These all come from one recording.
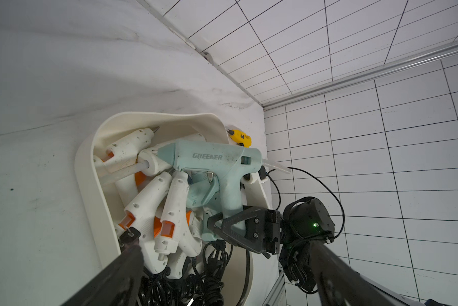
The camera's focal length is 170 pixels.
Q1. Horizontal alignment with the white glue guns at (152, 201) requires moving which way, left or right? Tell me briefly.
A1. I'd say left.

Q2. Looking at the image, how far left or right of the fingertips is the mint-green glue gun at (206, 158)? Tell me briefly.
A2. I'd say 0.017 m left.

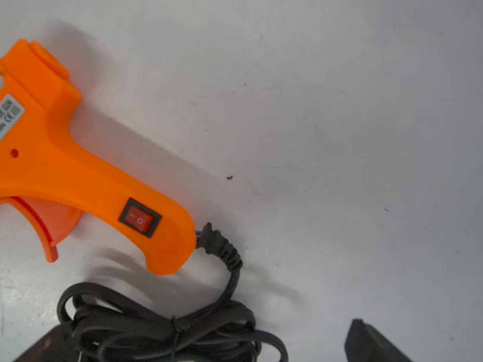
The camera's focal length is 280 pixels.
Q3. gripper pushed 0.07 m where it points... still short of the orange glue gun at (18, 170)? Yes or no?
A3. no

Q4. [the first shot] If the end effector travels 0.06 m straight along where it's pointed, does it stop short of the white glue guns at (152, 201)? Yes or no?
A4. yes

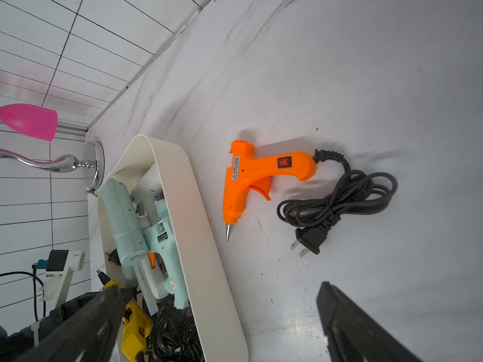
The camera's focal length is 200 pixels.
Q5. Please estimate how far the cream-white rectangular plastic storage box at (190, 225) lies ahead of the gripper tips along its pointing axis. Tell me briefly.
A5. Around 0.161 m to go.

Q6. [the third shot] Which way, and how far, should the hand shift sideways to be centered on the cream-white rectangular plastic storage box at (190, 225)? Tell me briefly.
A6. Maybe 0.046 m left.

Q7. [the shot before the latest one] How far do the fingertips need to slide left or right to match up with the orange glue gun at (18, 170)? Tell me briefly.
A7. I'd say 0.077 m left.

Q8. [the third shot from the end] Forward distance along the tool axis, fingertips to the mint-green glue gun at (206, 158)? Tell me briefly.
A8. It's 0.130 m.

